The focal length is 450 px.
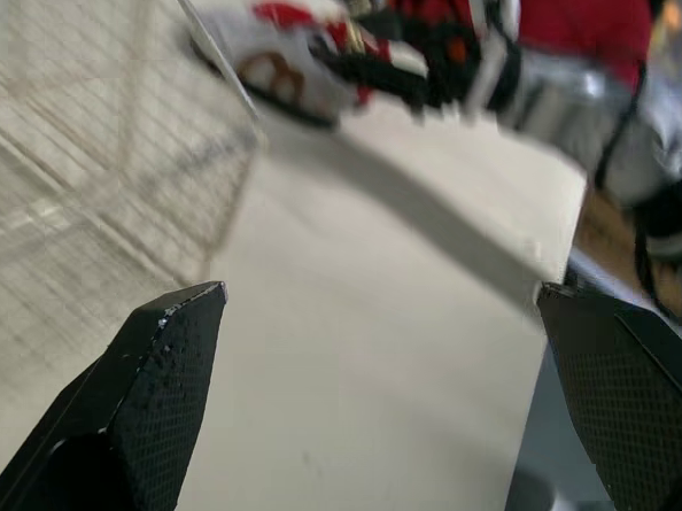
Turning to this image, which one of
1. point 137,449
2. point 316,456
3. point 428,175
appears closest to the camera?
point 137,449

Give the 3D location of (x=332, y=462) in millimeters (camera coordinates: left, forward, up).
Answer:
(4, 205, -94)

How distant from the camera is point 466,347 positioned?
0.290 meters

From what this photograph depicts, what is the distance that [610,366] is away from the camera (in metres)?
0.074

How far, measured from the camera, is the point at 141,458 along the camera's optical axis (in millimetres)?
62

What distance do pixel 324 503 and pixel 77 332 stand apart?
131 millimetres

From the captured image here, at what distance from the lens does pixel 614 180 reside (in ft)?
1.048

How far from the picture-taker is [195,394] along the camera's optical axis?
8.3cm

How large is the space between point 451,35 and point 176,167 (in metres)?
0.198

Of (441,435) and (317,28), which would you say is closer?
(441,435)

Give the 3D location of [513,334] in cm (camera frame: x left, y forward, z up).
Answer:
(-12.2, 31.9, -5.6)

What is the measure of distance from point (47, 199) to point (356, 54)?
0.743 ft

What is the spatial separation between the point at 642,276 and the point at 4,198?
0.429 metres

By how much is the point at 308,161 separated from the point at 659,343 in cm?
30.6

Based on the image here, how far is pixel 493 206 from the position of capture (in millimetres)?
430

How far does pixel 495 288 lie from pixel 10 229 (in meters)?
0.308

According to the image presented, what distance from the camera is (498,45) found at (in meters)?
0.295

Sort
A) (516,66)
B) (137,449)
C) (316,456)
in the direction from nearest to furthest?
(137,449)
(316,456)
(516,66)

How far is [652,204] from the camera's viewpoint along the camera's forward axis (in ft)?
1.033

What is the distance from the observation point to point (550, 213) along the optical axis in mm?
472

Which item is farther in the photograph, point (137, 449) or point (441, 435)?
point (441, 435)

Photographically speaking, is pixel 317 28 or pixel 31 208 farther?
pixel 317 28

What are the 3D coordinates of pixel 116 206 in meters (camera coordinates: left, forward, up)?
(0.124, 0.250, 0.027)
